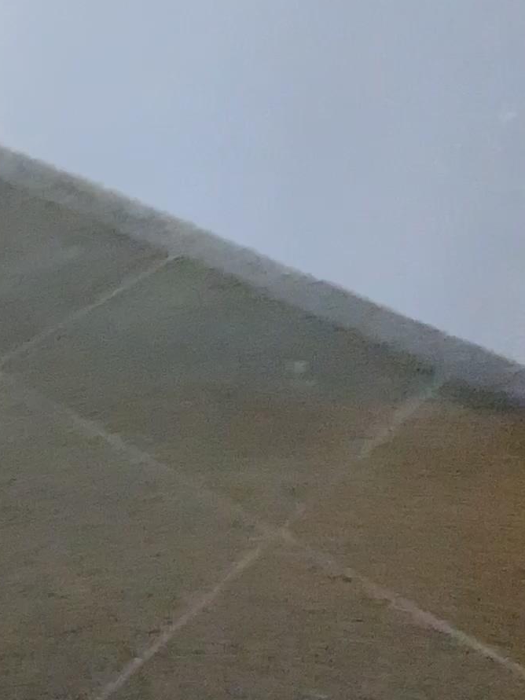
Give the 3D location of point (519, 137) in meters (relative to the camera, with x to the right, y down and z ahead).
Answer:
(0.46, -0.38, 2.29)

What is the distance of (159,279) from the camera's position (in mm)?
2760

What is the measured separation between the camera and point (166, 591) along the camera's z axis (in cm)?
200

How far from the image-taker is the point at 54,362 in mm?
2470

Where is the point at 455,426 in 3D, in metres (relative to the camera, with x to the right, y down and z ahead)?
(0.36, 0.14, 2.43)

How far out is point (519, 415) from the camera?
248 cm

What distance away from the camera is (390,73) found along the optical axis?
7.82ft

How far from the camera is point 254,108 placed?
2603 mm

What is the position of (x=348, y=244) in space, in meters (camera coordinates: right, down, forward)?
(0.18, -0.22, 2.62)

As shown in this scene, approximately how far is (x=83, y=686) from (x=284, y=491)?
1.81 feet

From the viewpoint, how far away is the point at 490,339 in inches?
98.6

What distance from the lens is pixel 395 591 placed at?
2.05m

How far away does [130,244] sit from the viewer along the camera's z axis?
2870 mm
